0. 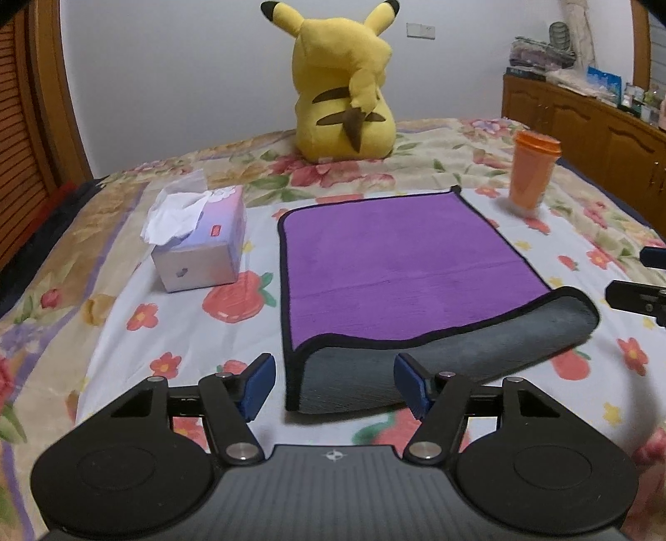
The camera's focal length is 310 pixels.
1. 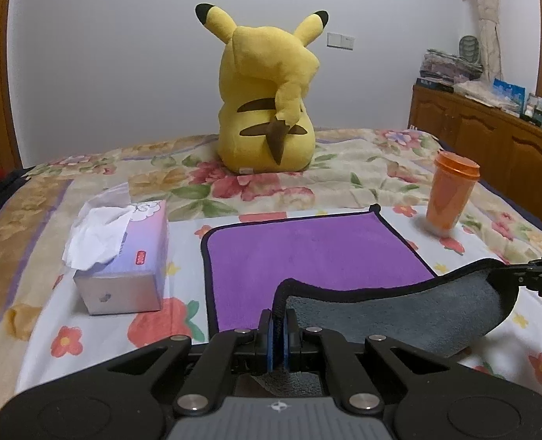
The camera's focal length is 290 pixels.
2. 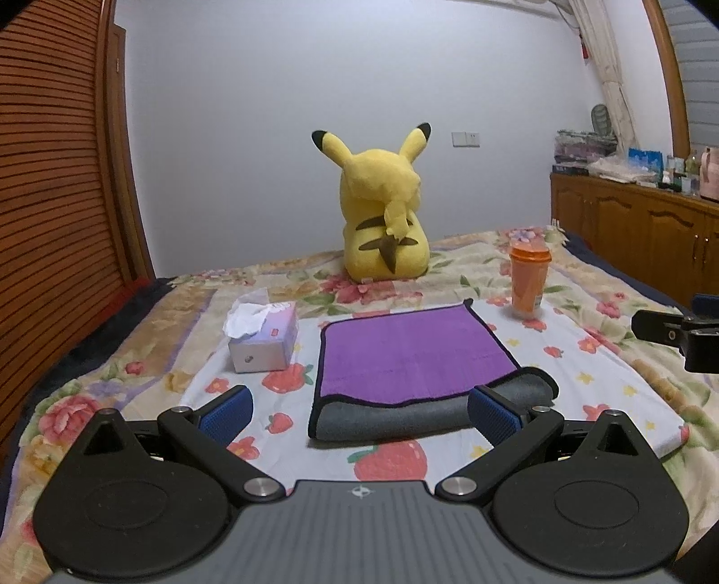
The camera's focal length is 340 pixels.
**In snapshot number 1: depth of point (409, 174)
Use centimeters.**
Around 74.3 centimeters

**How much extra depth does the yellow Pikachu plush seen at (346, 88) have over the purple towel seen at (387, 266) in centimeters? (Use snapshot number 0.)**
Around 22.6 centimeters

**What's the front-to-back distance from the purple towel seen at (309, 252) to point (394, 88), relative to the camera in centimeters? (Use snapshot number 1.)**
Around 131.2 centimeters

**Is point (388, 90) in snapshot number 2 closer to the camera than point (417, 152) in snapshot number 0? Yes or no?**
No

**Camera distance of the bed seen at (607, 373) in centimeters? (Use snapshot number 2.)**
Around 40.1 centimeters

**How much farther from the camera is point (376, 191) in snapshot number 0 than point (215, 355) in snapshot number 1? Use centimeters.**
45.8 centimeters

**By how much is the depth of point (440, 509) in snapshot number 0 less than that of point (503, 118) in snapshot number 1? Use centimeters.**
101.2 centimeters

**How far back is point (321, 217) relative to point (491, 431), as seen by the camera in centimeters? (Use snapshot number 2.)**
Around 169.6 centimeters

